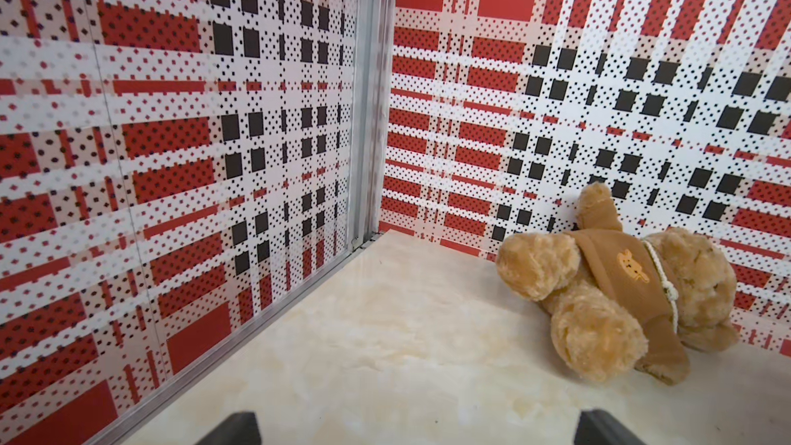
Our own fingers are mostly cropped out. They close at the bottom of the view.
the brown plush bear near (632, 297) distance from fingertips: 334mm
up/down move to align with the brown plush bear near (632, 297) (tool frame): down: 120mm
